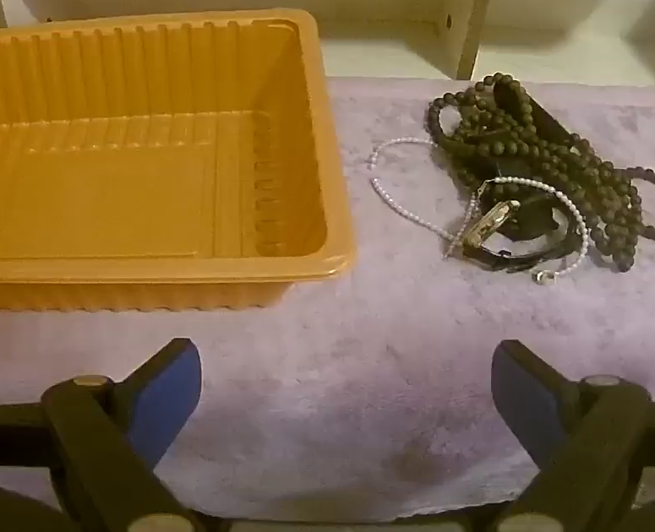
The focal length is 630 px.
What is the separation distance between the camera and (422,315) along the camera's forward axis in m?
0.326

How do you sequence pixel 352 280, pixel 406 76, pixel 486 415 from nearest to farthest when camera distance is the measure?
pixel 486 415, pixel 352 280, pixel 406 76

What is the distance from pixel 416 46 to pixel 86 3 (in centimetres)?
27.3

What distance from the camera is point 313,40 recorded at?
36.9cm

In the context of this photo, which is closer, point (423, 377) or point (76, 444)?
point (76, 444)

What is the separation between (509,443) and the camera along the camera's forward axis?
0.284m

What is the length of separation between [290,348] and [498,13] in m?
0.373

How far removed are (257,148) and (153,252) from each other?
10.1cm

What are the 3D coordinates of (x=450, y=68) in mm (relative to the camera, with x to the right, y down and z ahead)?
(97, -154, 470)

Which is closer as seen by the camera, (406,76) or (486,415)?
(486,415)

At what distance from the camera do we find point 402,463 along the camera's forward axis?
0.277m

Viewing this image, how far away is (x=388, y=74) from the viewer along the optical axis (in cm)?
46.6

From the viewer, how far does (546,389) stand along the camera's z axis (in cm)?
10.4

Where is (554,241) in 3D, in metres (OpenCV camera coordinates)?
(0.135, -0.013, 0.358)

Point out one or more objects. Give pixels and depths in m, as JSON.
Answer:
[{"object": "orange tray", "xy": [92, 168], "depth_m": 0.380}]

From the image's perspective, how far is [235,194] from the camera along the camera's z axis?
371 millimetres

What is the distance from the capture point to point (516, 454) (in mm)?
280

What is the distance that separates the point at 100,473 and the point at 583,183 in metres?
0.347
